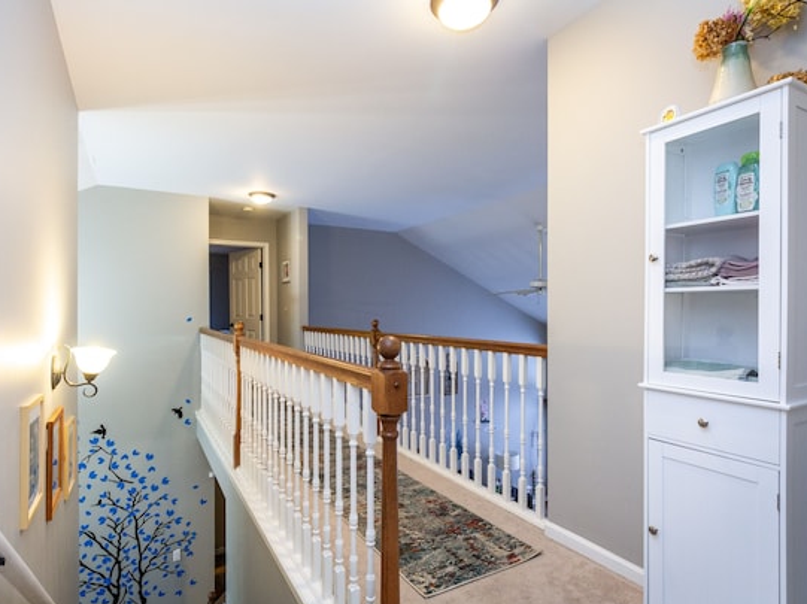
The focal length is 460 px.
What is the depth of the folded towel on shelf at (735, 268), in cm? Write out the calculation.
Edges: (719, 269), (758, 268)
True size ≈ 12.1 cm
Apparent size = √((758 − 719)² + (269 − 268)²) = 39 px
Distance = focal length × true size / apparent size = 460 × 12.1 / 39 = 142.7 cm
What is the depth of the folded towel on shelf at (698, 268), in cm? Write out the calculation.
Edges: (665, 272), (720, 268)
True size ≈ 18.3 cm
Apparent size = √((720 − 665)² + (272 − 268)²) = 55 px
Distance = focal length × true size / apparent size = 460 × 18.3 / 55 = 153.1 cm
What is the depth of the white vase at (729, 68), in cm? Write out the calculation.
Edges: (733, 41), (733, 97)
True size ≈ 17.6 cm
Apparent size = 97 − 41 = 56 px
Distance = focal length × true size / apparent size = 460 × 17.6 / 56 = 144.6 cm
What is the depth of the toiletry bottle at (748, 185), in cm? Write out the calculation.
Edges: (747, 152), (747, 212)
True size ≈ 17.8 cm
Apparent size = 212 − 152 = 60 px
Distance = focal length × true size / apparent size = 460 × 17.8 / 60 = 136.5 cm
